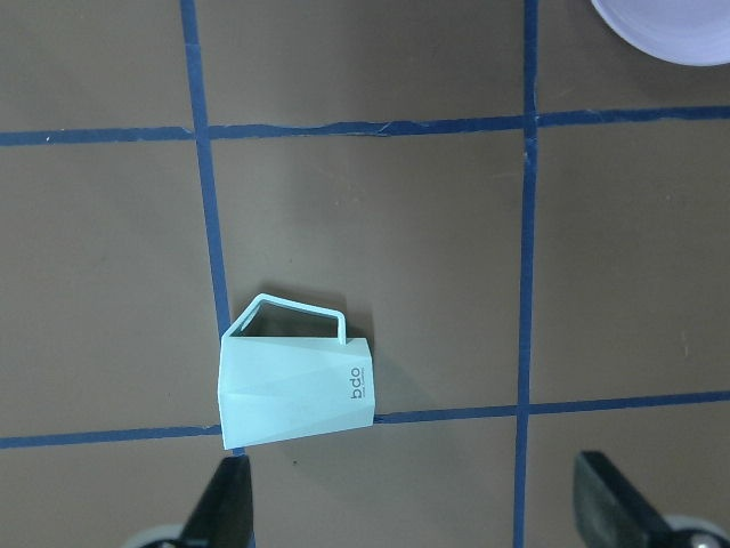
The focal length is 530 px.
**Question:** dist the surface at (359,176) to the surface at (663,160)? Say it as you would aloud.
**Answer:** Twenty-four centimetres.

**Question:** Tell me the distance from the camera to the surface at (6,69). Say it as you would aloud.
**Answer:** Thirty-seven centimetres.

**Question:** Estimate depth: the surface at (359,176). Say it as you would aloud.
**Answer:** Forty centimetres.

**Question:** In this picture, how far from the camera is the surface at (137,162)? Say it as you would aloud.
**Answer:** Thirty-nine centimetres.

